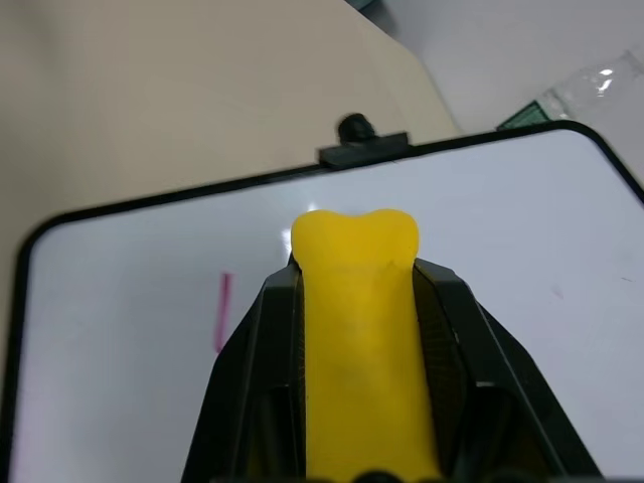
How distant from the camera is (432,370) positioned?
0.253 feet

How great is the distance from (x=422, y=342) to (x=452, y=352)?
0.017 m

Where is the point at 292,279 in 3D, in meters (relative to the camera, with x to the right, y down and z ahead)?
(-0.006, 0.008, 0.089)

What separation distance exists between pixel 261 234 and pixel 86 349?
5.6cm

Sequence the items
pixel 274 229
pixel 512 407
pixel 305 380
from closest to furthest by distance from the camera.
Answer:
pixel 512 407 < pixel 305 380 < pixel 274 229

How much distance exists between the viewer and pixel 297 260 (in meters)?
0.097

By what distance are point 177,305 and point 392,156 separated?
8.4 cm

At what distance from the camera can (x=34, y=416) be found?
95 millimetres

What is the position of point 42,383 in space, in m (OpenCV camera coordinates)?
(-0.069, 0.036, 0.098)

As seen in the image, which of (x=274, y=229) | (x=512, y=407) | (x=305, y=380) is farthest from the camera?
(x=274, y=229)

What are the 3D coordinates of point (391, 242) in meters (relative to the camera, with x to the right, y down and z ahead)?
(0.019, 0.000, 0.099)

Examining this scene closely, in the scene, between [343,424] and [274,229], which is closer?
[343,424]

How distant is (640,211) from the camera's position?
130 mm

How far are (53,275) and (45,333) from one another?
0.017 meters

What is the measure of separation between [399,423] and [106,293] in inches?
3.32

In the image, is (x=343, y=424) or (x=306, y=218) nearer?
(x=343, y=424)

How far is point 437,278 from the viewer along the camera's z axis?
8.5cm

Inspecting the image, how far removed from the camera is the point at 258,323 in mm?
73

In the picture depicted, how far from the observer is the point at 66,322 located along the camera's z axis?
0.345 ft

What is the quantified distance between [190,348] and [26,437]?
0.136 feet

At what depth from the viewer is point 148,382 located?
0.328ft

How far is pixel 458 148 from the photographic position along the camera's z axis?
0.139 metres
